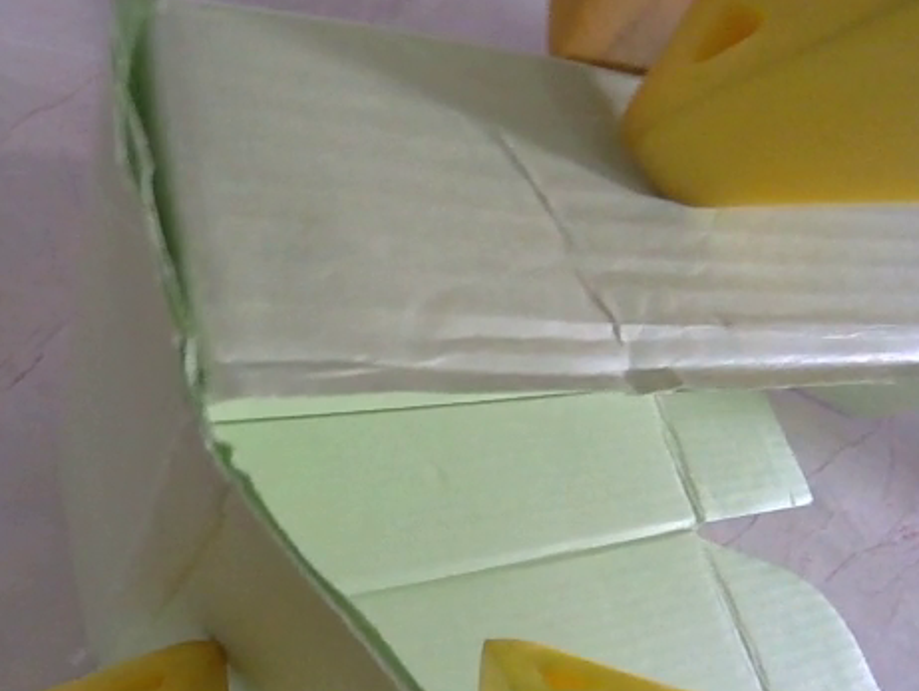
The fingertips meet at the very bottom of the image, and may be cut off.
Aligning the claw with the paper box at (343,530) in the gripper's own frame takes 0.1 centimetres left and 2.1 centimetres down.
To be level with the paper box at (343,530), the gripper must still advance 6.0 centimetres.
